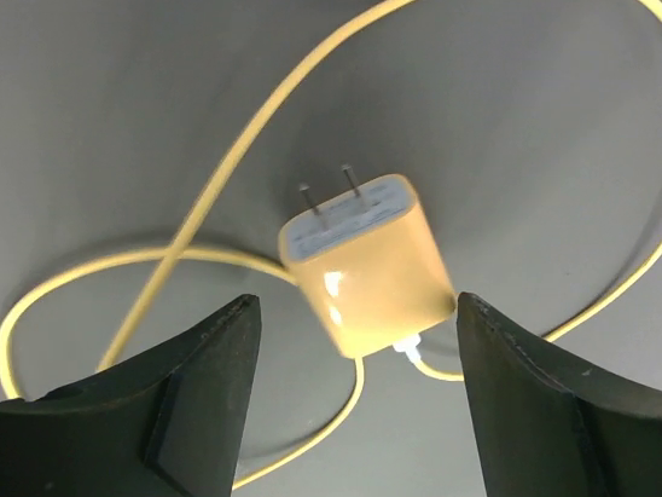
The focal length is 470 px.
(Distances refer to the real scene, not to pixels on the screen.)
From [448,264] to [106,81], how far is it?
11.9cm

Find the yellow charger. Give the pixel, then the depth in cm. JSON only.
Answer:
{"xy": [366, 275], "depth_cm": 13.4}

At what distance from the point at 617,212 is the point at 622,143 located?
0.028 m

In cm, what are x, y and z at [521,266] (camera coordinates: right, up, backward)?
(7.2, -0.7, -17.4)

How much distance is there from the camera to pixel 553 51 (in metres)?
0.132

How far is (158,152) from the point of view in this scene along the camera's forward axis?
5.19 inches

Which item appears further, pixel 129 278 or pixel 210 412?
pixel 129 278

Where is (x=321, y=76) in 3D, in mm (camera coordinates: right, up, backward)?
(-2, 46, -127)

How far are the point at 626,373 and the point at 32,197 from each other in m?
0.254

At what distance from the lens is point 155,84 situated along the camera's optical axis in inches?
4.80

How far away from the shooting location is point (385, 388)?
0.655ft

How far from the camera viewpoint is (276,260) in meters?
0.156

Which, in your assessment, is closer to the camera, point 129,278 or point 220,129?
point 220,129

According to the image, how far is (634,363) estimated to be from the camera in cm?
21.8

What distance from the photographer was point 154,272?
14.9 cm

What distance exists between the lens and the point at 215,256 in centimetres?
14.9

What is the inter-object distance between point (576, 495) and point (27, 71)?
0.143m

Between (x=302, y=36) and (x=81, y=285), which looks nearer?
(x=302, y=36)
